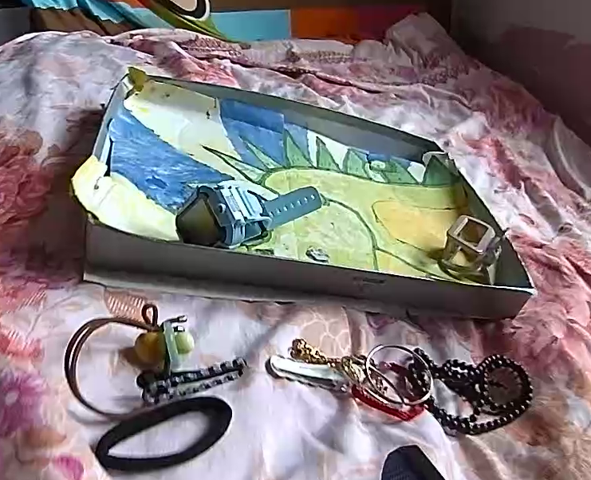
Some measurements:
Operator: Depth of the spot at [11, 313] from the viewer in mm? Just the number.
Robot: 220
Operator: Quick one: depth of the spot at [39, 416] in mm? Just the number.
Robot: 166
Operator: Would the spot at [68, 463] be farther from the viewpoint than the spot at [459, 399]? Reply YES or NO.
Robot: NO
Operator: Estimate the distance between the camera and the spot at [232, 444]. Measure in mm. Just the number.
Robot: 208
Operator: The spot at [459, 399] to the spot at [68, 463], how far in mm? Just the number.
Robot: 246
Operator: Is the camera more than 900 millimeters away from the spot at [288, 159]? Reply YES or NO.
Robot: NO
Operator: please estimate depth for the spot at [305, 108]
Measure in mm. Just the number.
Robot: 508
